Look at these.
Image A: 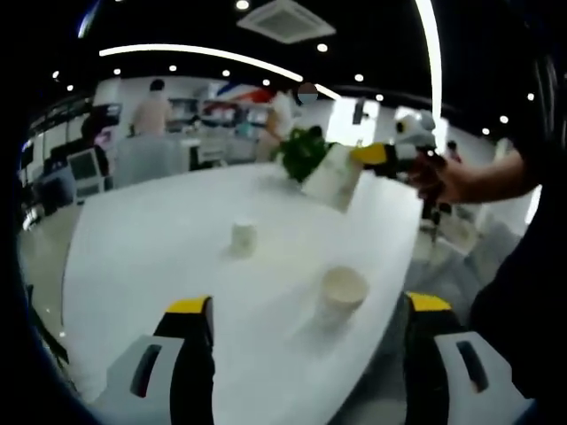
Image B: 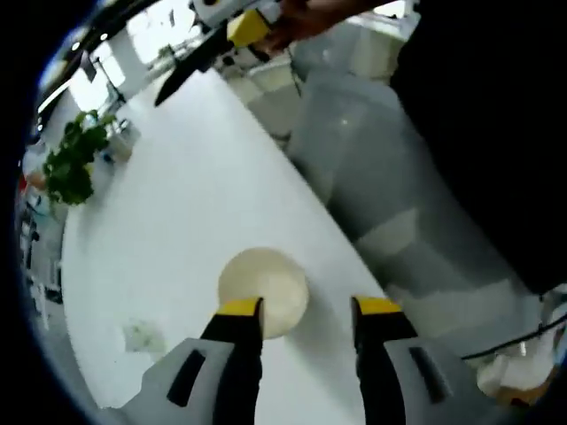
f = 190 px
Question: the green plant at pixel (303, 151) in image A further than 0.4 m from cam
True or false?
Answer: True

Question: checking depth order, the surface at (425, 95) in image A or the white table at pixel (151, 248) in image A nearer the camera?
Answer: It looks like the white table at pixel (151, 248) in image A is nearer.

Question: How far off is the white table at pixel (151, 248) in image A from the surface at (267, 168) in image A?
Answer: Just about 1.04 m.

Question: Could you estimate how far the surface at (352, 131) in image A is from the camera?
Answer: 4.97 m or so.

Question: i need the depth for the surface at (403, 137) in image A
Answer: 0.27 m.

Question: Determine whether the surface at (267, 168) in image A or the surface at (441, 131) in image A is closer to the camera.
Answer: It's the surface at (267, 168) in image A.

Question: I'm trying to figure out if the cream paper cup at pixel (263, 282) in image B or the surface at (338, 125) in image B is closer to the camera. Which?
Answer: The cream paper cup at pixel (263, 282) in image B, it seems.

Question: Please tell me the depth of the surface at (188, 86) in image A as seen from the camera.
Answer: Around 3.28 m.

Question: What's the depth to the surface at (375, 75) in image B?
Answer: Around 1.72 m.

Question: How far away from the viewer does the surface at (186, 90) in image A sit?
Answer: About 3.30 m.

